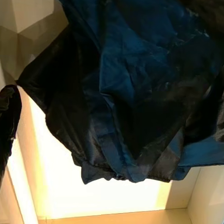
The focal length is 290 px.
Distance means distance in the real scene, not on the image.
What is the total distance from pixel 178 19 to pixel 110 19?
1.06 inches

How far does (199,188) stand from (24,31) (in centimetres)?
26.5

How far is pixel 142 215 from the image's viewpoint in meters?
0.375

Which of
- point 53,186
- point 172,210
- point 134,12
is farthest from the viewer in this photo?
point 172,210

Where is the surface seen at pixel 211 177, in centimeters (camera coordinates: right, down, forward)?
(10.7, 7.0, 31.7)

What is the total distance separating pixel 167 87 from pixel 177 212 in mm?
296

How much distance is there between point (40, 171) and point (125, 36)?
0.693 ft

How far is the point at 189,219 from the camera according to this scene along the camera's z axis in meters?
0.376

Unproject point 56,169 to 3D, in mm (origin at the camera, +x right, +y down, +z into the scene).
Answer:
(-58, 60, 304)

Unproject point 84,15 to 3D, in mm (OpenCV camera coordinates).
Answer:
(-11, -39, 118)

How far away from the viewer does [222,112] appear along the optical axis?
17.1cm

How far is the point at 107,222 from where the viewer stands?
0.360 m

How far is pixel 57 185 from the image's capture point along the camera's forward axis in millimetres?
322

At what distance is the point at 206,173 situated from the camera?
32.8 cm

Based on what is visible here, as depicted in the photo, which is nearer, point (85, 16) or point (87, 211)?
point (85, 16)

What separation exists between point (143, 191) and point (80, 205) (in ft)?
0.258

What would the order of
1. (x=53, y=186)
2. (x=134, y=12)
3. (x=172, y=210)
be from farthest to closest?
(x=172, y=210) > (x=53, y=186) > (x=134, y=12)

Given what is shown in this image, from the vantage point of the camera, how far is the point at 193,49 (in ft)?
0.407

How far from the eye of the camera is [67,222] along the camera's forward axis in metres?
0.357

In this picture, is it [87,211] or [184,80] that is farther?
[87,211]

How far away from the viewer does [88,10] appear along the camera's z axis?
0.384 ft

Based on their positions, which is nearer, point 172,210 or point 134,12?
point 134,12
